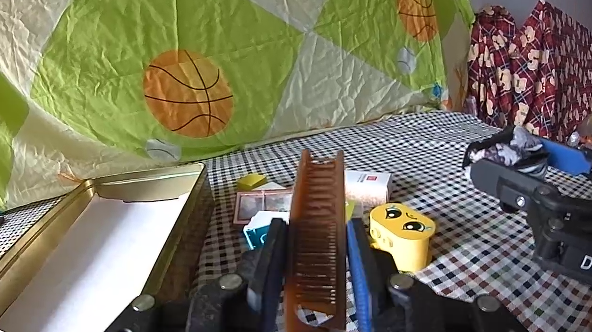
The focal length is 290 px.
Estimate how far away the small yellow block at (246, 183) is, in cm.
35.3
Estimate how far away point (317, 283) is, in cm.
10.1
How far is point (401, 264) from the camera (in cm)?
20.5
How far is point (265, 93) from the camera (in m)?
0.512
